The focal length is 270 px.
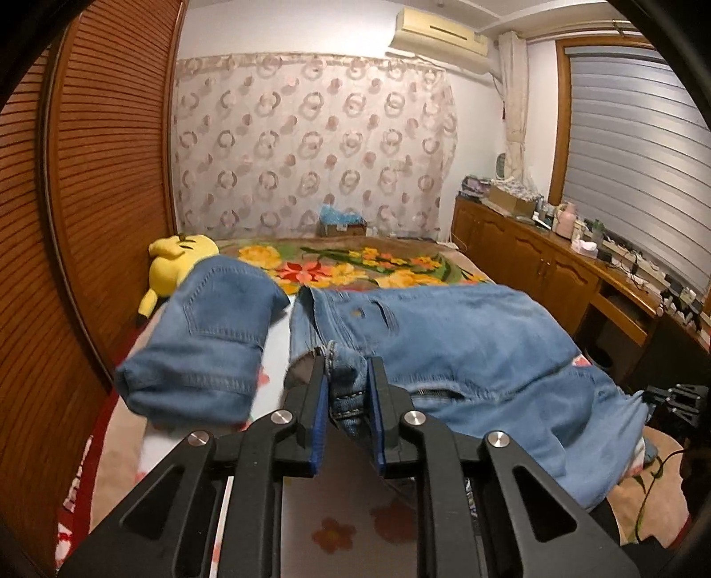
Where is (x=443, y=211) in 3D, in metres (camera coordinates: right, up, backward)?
(0.795, 0.734, -2.135)

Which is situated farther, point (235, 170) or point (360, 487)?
point (235, 170)

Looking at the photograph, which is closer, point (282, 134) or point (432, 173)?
point (282, 134)

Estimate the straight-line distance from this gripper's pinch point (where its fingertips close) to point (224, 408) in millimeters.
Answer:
171

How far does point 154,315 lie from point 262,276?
2.005 feet

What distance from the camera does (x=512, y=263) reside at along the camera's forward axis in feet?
5.191

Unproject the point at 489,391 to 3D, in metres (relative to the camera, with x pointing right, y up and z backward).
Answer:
(0.173, -0.113, -0.295)

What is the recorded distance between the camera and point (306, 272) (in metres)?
1.104

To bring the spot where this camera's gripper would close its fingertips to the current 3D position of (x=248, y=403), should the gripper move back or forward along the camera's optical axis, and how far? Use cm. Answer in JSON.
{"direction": "forward", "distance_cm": 12.6}

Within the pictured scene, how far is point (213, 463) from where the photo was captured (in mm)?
57

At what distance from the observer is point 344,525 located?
166mm

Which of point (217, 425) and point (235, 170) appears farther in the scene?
point (235, 170)

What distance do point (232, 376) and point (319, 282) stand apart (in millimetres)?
798

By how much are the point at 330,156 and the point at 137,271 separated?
1547mm

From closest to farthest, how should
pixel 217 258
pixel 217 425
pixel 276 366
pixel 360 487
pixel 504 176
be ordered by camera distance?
pixel 360 487, pixel 217 425, pixel 276 366, pixel 217 258, pixel 504 176

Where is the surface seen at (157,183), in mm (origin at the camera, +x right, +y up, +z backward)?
(-740, 448, -810)

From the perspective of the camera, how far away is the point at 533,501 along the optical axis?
0.138ft

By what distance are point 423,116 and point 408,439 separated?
2.268 metres

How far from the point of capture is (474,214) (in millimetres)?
1909

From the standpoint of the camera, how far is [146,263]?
2.582ft

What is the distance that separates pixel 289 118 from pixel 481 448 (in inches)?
81.81

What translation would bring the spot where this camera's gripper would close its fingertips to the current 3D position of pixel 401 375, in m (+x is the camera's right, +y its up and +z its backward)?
(0.062, -0.054, -0.180)

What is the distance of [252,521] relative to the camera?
0.039 meters

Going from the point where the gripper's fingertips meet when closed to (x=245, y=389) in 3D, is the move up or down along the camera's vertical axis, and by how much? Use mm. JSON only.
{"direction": "down", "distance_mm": 56}

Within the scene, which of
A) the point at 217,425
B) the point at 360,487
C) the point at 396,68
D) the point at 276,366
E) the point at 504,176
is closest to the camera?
the point at 360,487

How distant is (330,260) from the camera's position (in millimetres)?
1224
